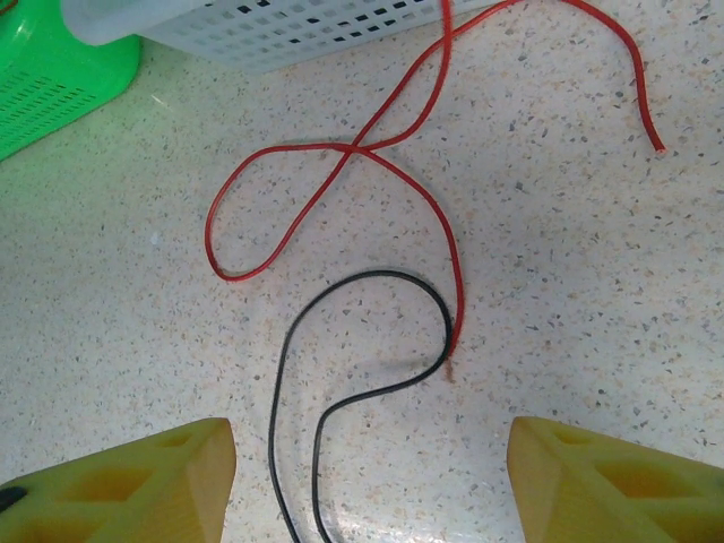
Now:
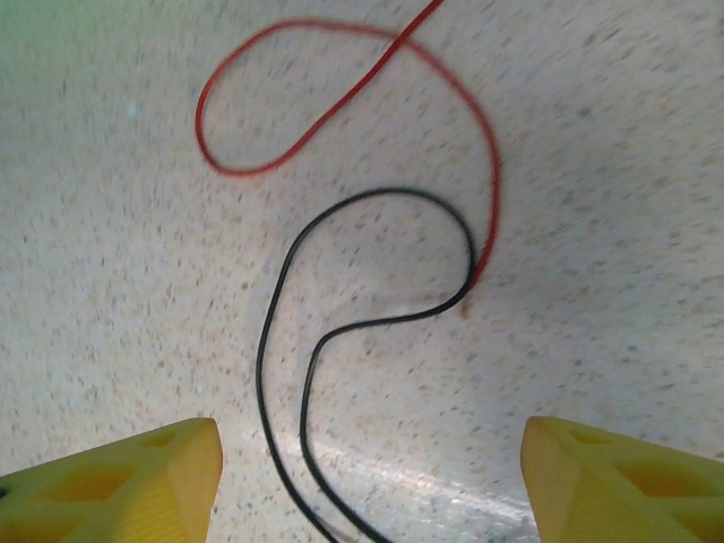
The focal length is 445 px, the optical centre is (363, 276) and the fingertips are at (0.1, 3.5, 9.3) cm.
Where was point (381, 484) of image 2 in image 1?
out of view
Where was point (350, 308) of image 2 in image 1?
[348, 386]
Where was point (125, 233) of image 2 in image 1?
[156, 343]
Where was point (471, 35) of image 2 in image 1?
[414, 139]
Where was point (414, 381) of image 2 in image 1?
[412, 448]
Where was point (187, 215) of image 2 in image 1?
[205, 321]
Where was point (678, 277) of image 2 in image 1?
[628, 320]
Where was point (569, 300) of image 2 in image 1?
[536, 354]
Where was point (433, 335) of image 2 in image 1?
[423, 401]
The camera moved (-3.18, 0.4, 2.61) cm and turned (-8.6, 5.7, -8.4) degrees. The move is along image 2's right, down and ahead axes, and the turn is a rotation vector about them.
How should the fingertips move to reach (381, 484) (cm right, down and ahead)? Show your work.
Same point in image 1: out of view, so can't triangulate
Depth by eye ≈ 20.4 cm
Right of the camera ≈ 0.8 cm
Down from the camera ≈ 9.7 cm
Offset = (right, down, depth) - fingertips = (0.8, 9.7, 20.4) - (0.1, 3.5, 9.3) = (0.7, 6.2, 11.1) cm
Between the fingers? no
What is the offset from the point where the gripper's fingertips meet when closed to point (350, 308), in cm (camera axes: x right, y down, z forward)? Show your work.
Same point in image 1: (348, 386)
Lens distortion: small
Without the rotation = (348, 386) rotated by (8.6, -5.7, 8.4) degrees = (293, 312)
Shift in x = 293 - 350 = -57 px
Pixels from centre = 293 - 363 = -70 px
Depth = (focal length · move right - pixels from centre · move ahead) / shift = (445 · (-3.18) - (-70) · 2.61) / (-57) = (-1415.1 - (-182.7)) / (-57) = -1232.4 / (-57) = 21.6 cm
Right of the camera = (x - centre x) · depth / focal length = (350 - 363) · 21.6 / 445 = -0.6 cm
Down from the camera = (y - centre y) · depth / focal length = (308 - 276) · 21.6 / 445 = 1.6 cm
Offset = (right, down, depth) - fingertips = (-0.6, 1.6, 21.6) - (0.1, 3.5, 9.3) = (-0.7, -1.9, 12.3) cm
Between the fingers? no
